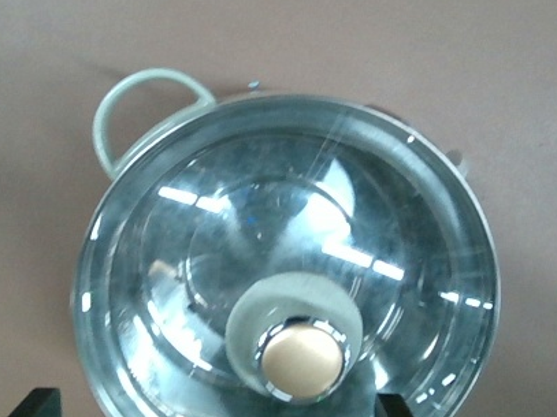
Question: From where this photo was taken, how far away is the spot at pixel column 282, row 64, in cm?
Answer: 40.3 cm

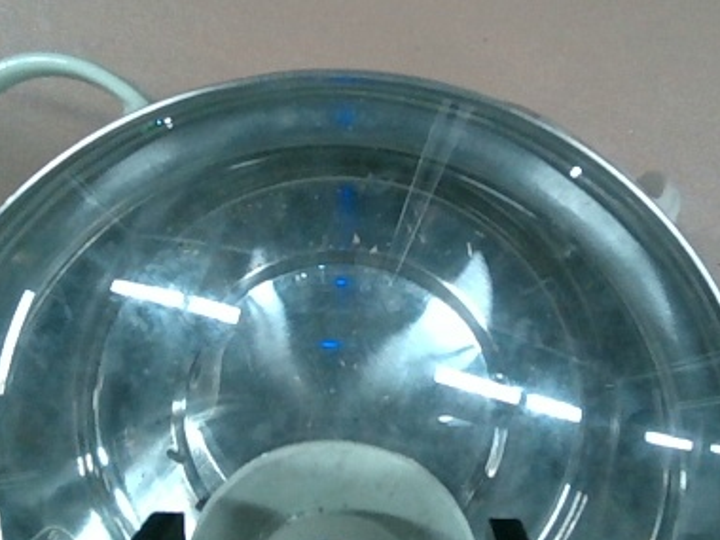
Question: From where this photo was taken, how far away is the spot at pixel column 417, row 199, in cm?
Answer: 25.8 cm

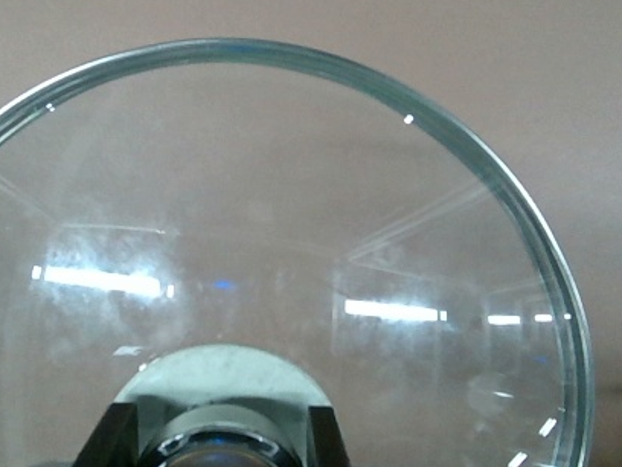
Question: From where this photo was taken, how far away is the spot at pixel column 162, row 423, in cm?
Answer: 15.9 cm

